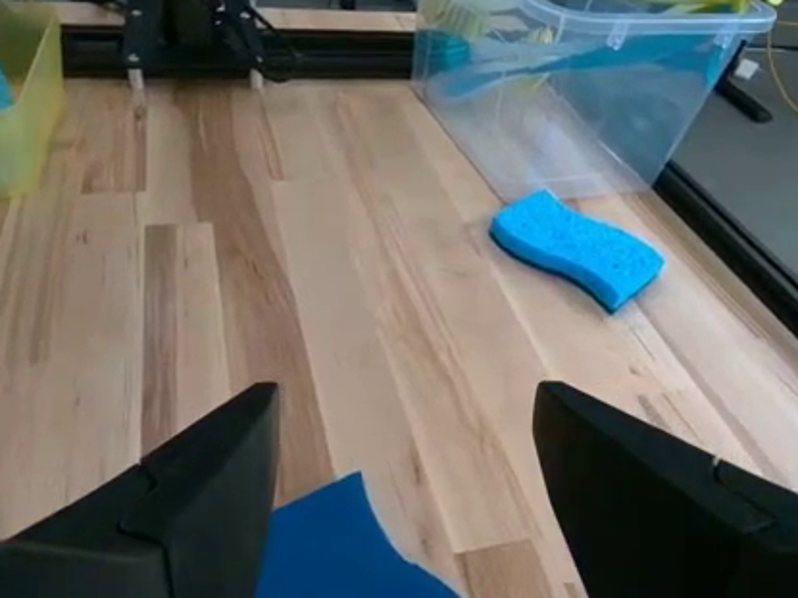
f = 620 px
How long is the blue sponge @ (573,247) physically?
=> Approx. 4.1 inches.
please estimate depth for the blue sponge @ (573,247)
=> Approx. 16.6 inches.
